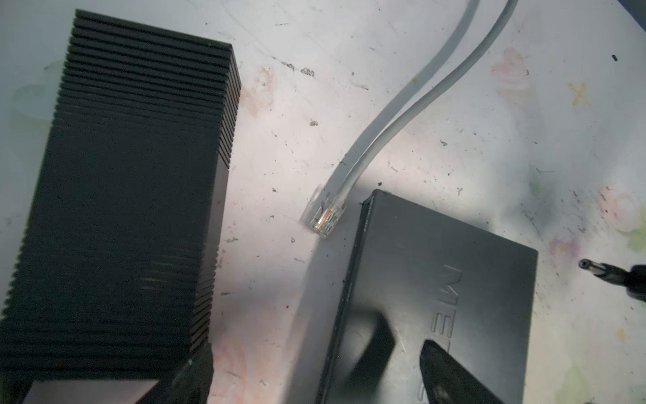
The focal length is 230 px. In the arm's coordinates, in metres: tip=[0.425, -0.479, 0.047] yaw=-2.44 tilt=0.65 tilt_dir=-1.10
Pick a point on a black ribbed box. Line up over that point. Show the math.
Black ribbed box: pixel (106, 312)
Where the gripper would land: (301, 328)
Gap right in the image ≈ -0.082 m
Gap up in the image ≈ 0.016 m
Image right, in the arm's axes = (cos(yaw), sin(yaw)) = (cos(-2.44), sin(-2.44)) = (-0.764, -0.645)
Image up, in the arm's axes = (-sin(yaw), cos(yaw)) = (0.645, -0.764)
Move = gap right * image right + gap up * image up = -0.082 * (-0.764, -0.645) + 0.016 * (0.645, -0.764) = (0.073, 0.041) m
Goal = tip + move = (0.425, -0.479) + (0.073, 0.041) = (0.498, -0.438) m
Length of the move = sqrt(0.073^2 + 0.041^2) = 0.084 m
Lined up before moving (within 0.02 m)? 0.084 >= 0.02, so no
